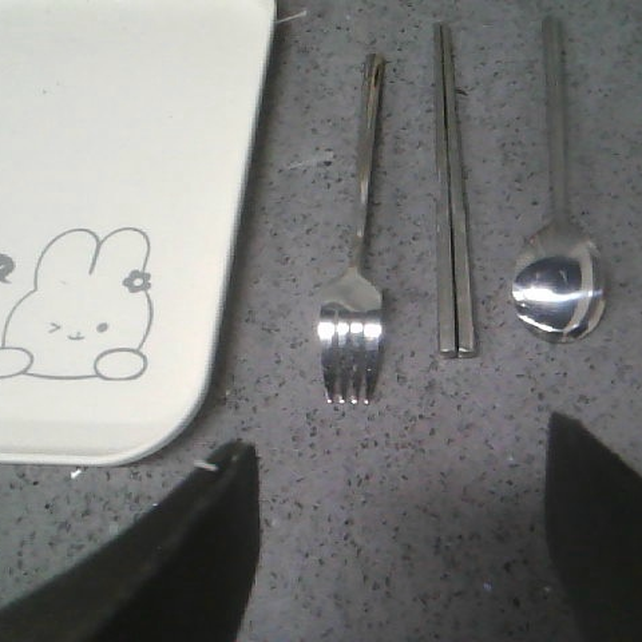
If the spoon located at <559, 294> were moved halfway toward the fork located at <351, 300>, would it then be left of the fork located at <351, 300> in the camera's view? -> no
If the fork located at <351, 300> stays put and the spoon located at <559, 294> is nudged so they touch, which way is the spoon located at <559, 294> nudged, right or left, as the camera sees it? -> left
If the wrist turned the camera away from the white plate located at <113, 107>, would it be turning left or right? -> right
